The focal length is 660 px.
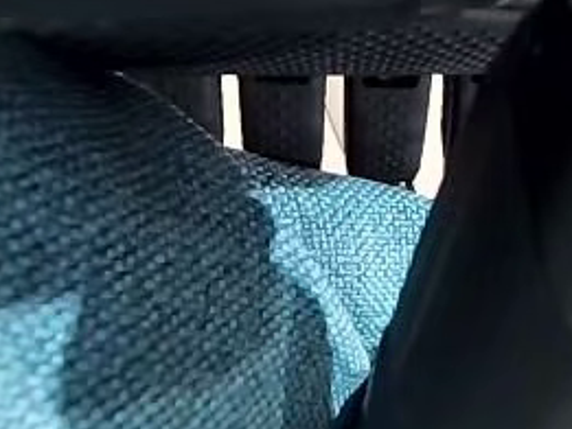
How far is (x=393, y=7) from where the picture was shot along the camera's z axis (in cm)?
6.8

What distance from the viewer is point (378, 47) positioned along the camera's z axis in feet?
0.264

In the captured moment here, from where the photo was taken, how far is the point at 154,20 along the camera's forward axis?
0.073 metres

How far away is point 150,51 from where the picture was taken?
0.078 metres

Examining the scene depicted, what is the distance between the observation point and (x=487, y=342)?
2.81 inches

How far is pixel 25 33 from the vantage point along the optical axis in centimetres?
7.8
